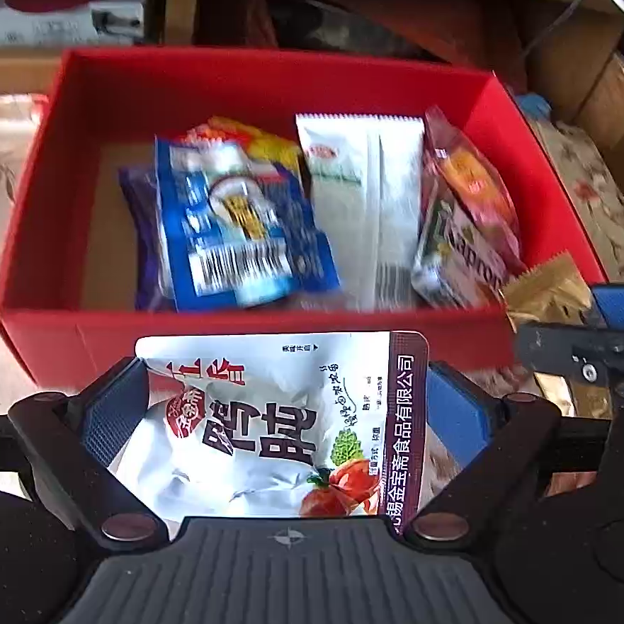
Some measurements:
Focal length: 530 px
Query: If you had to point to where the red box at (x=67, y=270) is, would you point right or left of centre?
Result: left
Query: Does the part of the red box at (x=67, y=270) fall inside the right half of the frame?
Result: no
